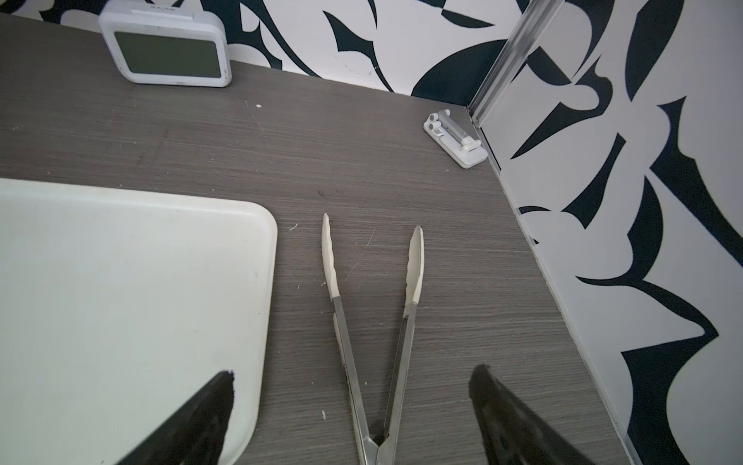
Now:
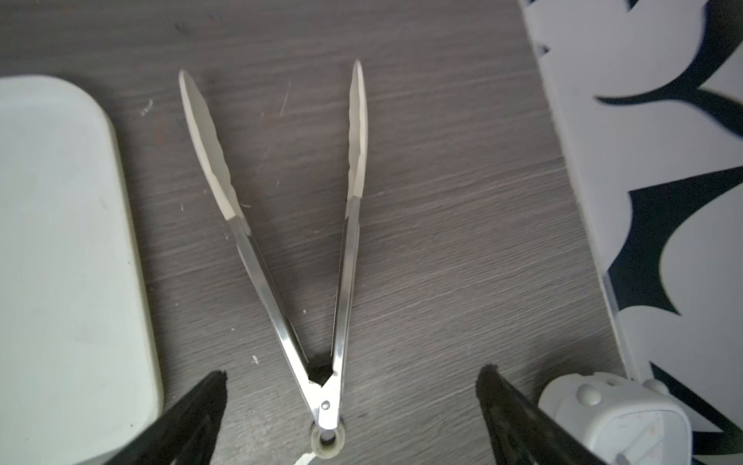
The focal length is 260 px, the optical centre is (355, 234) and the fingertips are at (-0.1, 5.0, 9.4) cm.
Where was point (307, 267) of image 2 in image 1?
[372, 348]
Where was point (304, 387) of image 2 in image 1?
[363, 447]
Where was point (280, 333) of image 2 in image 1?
[351, 388]
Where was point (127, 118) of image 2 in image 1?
[281, 230]
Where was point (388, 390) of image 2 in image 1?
out of view
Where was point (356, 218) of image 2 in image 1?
[413, 318]
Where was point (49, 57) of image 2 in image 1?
[252, 195]
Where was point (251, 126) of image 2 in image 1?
[348, 248]
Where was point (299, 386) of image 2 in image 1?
[357, 449]
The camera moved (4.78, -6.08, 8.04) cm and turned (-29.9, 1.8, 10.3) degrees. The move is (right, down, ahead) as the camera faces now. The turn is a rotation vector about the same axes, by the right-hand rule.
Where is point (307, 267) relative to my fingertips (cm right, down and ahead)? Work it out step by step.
In image 1: (372, 348)
Lens distortion: small, but non-square pixels can throw off triangulation
Depth ≈ 18.6 cm
Right of the camera ≈ -3.4 cm
Down from the camera ≈ 2.2 cm
Offset = (right, down, depth) − fingertips = (-3.4, 2.2, 18.6) − (-0.1, 5.0, 9.4) = (-3.3, -2.8, 9.2) cm
Between the fingers? no
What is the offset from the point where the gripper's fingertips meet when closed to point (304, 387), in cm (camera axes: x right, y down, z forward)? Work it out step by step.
In image 1: (363, 447)
Lens distortion: small
With the camera's turn undone = (363, 447) rotated by (29.9, -1.8, -10.3) degrees = (373, 275)
Shift in y = 275 − 387 = -112 px
Pixels from centre = 275 − 234 = 41 px
Depth = (focal length × move down − pixels from centre × move ahead) ÷ shift = (260 × (-6.08) − 41 × 8.04) ÷ (-112) = (-1580.8 − 329.64) ÷ (-112) = -1910.44 ÷ (-112) = 17.1 cm
Right of the camera ≈ -3.4 cm
Down from the camera ≈ 9.4 cm
Offset = (right, down, depth) − fingertips = (-3.4, 9.4, 17.1) − (-0.1, 5.0, 9.4) = (-3.3, 4.4, 7.7) cm
Between the fingers? no
